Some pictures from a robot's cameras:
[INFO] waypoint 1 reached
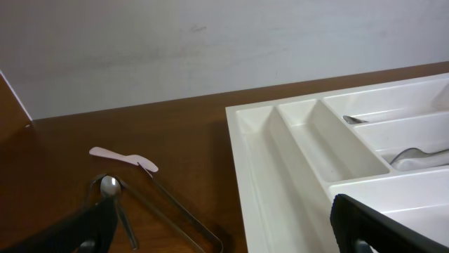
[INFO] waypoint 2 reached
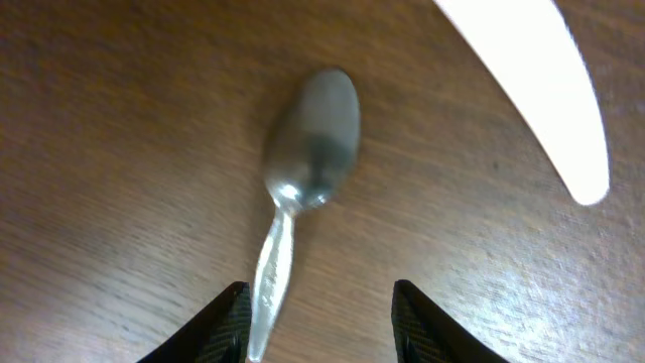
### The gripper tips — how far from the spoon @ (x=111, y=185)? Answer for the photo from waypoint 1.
Around 30.6 cm, I'd say.

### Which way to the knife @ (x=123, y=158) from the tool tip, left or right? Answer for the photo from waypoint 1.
The answer is left.

